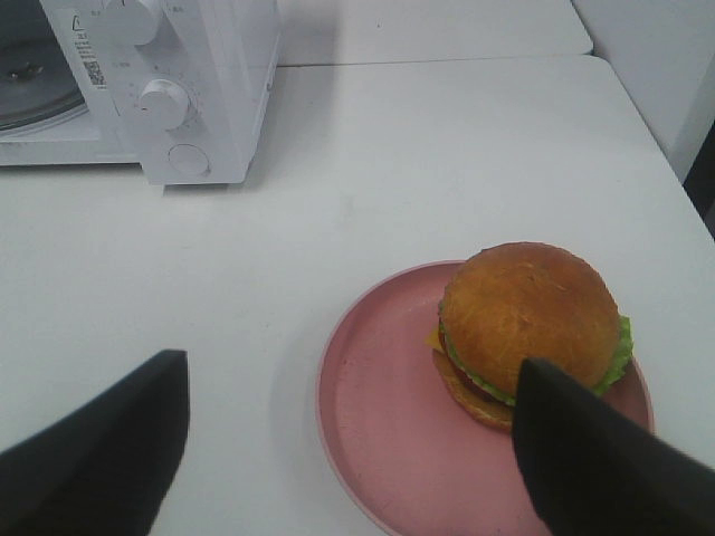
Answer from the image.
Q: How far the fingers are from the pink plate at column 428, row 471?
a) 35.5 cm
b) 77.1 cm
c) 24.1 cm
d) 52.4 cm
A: c
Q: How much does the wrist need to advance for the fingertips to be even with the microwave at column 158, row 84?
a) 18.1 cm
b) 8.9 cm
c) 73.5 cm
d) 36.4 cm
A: d
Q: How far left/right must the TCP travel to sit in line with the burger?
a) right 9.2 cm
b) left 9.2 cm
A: a
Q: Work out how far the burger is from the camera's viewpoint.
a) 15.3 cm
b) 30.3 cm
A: b
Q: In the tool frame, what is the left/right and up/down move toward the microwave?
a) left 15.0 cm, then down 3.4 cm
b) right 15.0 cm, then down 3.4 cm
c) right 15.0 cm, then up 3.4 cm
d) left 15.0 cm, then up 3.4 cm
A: d
